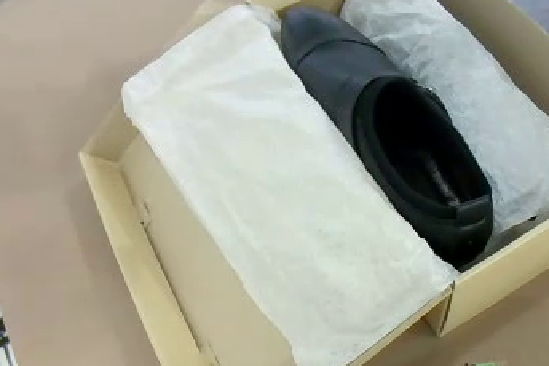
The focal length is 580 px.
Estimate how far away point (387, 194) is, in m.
0.399
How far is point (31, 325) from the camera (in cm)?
50.9
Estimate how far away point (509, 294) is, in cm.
47.3
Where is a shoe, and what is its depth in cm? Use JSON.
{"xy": [396, 125], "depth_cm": 43.0}
